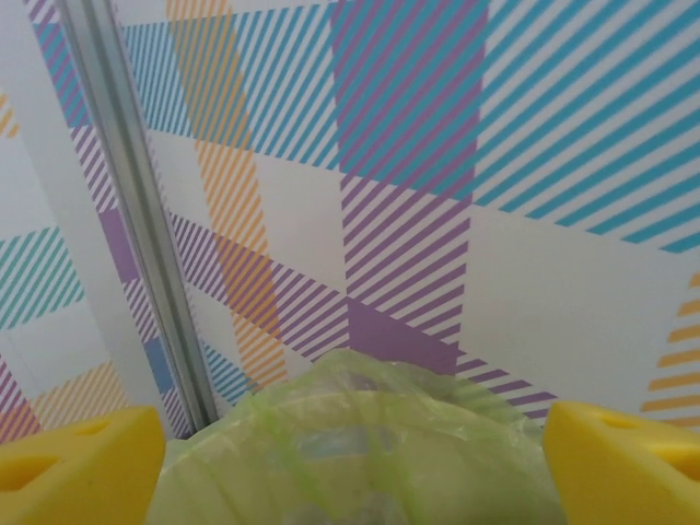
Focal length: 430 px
### For this image, determine the depth of the spot at (341, 151). I need it in cm. Leave out the unit.
24.8

### What's the z-distance of the spot at (581, 154) from the camera, in cm? Leave out the unit.
16.1

### Estimate the camera's range to the spot at (42, 214). I need it in cm. Leave out the unit.
41.6

### Say how far the spot at (112, 503) is from the spot at (406, 221). I need it in cm. Leave out the unit.
18.8

### Can you measure the spot at (42, 214) to the spot at (341, 151), in cm? Leave out the unit.
33.9

### The spot at (38, 66) is how far from the spot at (581, 154), in cm? Leave out the unit.
44.3

### Which is nearer in depth, the spot at (112, 503) or the spot at (38, 66)?
spot at (112, 503)

### From the camera's point of view, is the spot at (406, 221) or the spot at (550, 171) farther away?
spot at (406, 221)

